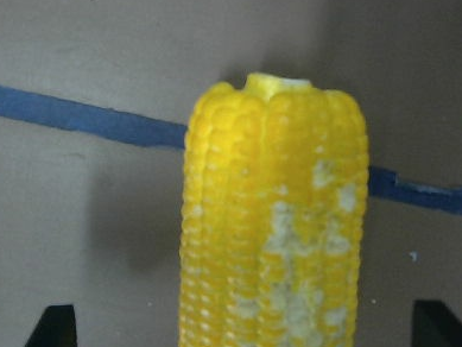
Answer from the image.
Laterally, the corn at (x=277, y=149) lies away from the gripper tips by 0.8 cm right.
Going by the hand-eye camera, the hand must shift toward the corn up.
